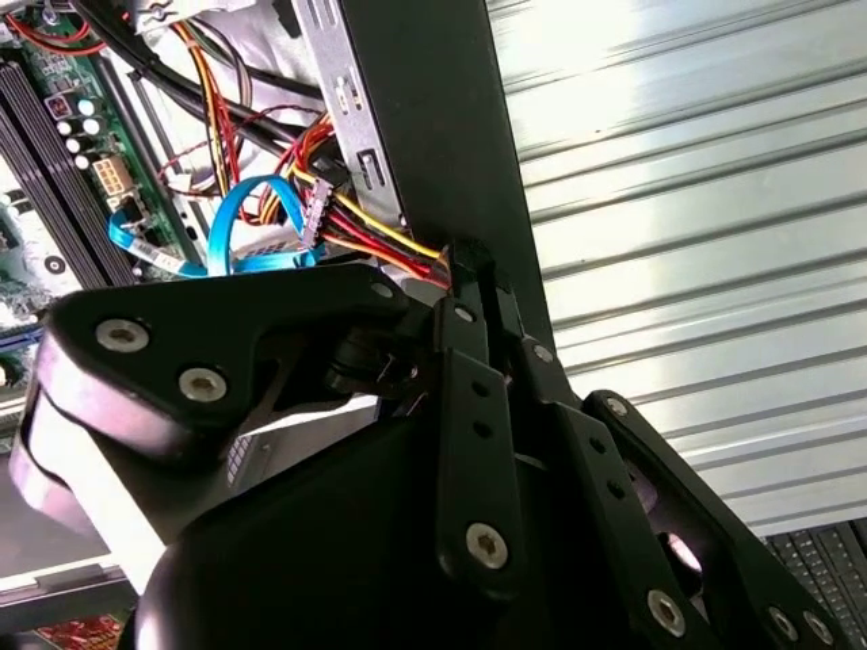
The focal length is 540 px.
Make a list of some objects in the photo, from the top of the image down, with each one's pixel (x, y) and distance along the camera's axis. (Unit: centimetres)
1. black cable: [103, 22]; 22.1 cm
2. green motherboard: [62, 80]; 28.0 cm
3. black cable: [305, 90]; 29.3 cm
4. blue flat cable: [218, 252]; 17.3 cm
5. black keyboard: [831, 562]; 52.6 cm

